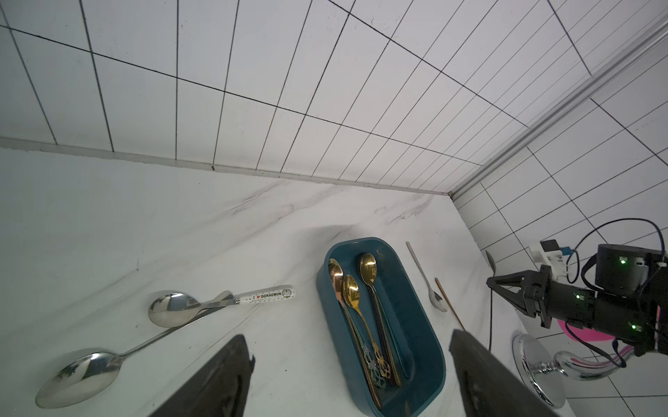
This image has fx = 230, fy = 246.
What is the lateral distance, with direction, from the gripper tips to the box at x=321, y=289?

3.8 cm to the left or so.

What advance is still needed to bring the fingertips level with the box at x=321, y=289?

Still 21.9 cm.

